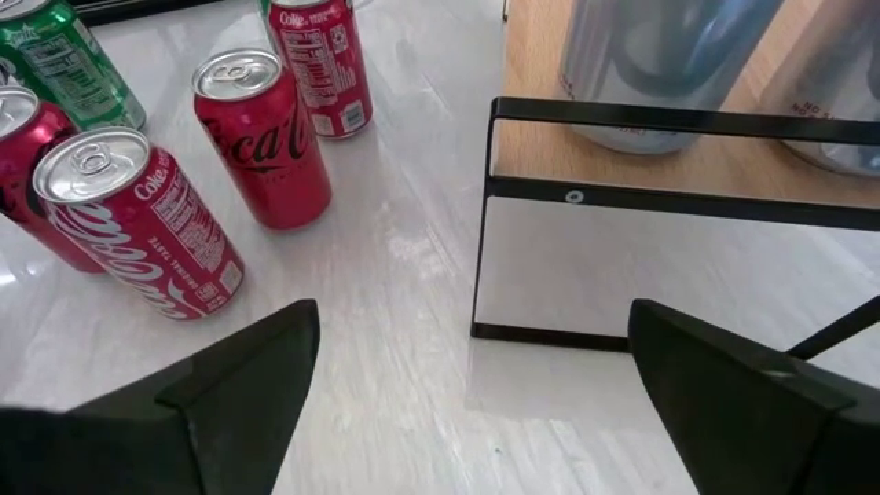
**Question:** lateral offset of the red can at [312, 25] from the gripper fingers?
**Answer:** 10.3 centimetres to the left or so.

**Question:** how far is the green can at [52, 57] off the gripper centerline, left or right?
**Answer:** From here, 30.3 centimetres to the left.

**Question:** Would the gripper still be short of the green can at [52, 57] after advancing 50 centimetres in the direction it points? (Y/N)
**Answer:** N

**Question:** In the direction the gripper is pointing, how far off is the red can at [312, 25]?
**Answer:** 26.0 centimetres from the fingertips.

